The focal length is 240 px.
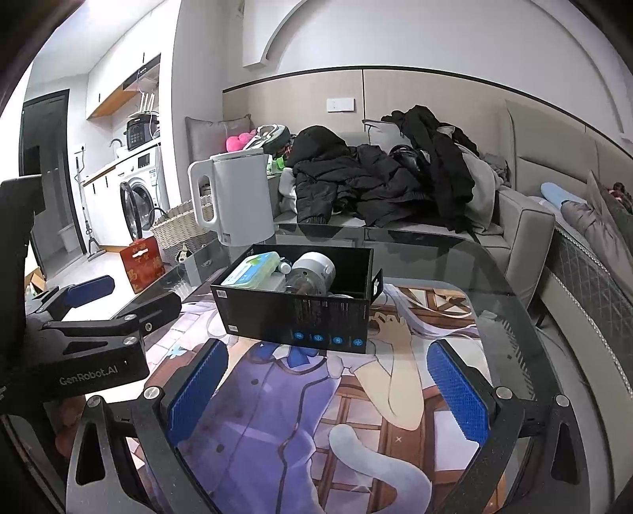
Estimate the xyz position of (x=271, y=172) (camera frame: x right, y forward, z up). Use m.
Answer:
(-0.247, 0.996, 0.452)

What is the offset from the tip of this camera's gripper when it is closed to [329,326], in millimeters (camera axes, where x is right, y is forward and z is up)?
(1, 109, -16)

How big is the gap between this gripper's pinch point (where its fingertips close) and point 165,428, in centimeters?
9.4

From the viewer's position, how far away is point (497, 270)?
0.400 metres

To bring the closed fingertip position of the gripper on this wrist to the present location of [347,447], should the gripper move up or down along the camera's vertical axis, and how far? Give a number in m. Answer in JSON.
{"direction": "down", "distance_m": 0.104}

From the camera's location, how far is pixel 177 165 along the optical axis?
1.124 m

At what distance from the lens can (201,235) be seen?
105.7cm

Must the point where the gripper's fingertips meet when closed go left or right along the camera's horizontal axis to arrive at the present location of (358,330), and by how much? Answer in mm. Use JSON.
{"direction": "right", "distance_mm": 29}

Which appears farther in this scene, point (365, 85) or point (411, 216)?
point (365, 85)

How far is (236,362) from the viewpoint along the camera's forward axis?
0.793ft

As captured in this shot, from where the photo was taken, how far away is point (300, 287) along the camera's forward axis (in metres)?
0.291

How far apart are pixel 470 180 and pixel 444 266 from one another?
0.536 metres

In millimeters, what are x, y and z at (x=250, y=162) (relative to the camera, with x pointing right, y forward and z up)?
(-168, 472, 244)

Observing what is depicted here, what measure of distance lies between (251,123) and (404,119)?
1040 millimetres

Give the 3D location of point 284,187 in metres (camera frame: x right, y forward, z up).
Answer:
(-0.198, 1.048, 0.396)

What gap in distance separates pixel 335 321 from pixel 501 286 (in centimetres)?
32.7

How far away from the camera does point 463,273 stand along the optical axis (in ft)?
1.306

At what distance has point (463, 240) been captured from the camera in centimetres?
54.1

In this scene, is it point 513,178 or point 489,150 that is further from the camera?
point 489,150

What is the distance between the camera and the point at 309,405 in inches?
7.80

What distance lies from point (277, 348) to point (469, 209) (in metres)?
0.863

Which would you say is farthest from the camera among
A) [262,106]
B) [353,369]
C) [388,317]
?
[262,106]

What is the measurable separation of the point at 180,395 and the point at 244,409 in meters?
0.155

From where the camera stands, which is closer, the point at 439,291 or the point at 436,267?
the point at 439,291

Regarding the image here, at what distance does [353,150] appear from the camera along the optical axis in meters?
1.103

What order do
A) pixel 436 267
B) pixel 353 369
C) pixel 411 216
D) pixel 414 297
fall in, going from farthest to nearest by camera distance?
pixel 411 216
pixel 436 267
pixel 414 297
pixel 353 369

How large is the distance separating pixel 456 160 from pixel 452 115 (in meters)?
0.666
